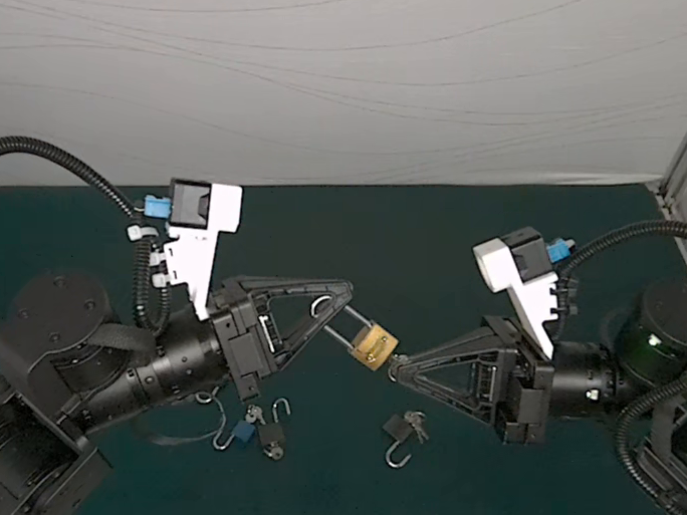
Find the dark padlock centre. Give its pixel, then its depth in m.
(273, 446), 0.942 m
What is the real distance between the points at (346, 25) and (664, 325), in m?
0.685
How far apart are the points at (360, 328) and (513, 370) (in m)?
0.116
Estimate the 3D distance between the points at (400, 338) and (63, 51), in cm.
75.1
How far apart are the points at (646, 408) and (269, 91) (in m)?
0.762
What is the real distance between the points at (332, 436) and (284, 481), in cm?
8.3
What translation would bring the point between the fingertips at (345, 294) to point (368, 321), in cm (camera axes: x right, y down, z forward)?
1.8, 2.1, 1.1
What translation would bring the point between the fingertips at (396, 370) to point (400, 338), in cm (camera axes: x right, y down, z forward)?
0.1, -2.6, -1.5
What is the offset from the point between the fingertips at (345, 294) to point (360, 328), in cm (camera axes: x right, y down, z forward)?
1.2, 2.6, 1.4
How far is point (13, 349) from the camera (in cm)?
40.9
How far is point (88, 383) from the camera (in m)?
0.440
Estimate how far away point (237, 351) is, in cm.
46.8
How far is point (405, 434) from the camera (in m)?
0.953
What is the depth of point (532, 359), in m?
0.530
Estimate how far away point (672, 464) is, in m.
0.509
